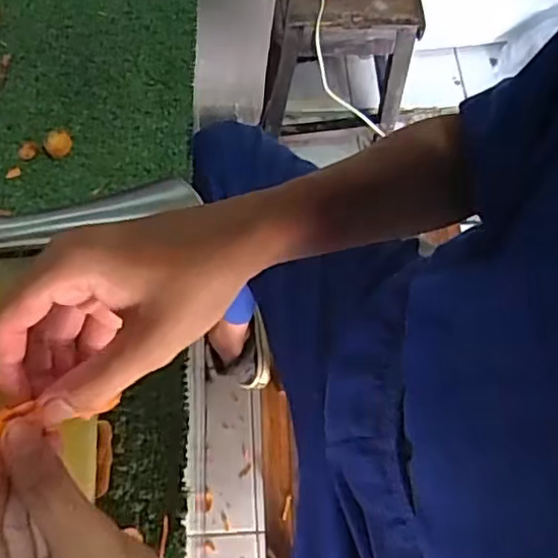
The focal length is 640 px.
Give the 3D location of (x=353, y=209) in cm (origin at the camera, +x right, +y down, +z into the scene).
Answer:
(3.8, -3.8, 33.4)

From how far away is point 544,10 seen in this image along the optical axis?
154.2cm

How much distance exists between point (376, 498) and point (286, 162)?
0.401 metres

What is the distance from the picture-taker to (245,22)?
1.080 m

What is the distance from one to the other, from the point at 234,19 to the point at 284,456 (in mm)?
747

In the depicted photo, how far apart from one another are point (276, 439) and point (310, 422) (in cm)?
49.1

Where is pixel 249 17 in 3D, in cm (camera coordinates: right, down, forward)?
(-5.2, -46.2, 106.8)

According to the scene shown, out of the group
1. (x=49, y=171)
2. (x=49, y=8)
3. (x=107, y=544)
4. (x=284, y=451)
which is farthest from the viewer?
(x=284, y=451)

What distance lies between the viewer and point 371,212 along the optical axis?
341 millimetres

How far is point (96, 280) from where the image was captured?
0.261 metres

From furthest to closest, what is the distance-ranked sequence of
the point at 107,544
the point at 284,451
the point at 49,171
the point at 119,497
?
the point at 284,451
the point at 49,171
the point at 119,497
the point at 107,544

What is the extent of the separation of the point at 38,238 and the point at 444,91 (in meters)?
1.512

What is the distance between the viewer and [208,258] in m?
0.272

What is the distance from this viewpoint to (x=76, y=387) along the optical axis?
26.7 cm

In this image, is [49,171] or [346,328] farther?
[346,328]

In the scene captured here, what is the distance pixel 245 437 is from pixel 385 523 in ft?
2.711

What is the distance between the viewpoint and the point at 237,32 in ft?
3.622

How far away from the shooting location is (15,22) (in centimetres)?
43.6

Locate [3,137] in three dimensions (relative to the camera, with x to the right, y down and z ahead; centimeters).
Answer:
(-18.5, -9.5, 40.9)

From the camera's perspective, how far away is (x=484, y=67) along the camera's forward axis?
1675mm

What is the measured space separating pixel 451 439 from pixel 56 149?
0.959 ft

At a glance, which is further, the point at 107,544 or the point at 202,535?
the point at 202,535

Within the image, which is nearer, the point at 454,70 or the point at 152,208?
the point at 152,208
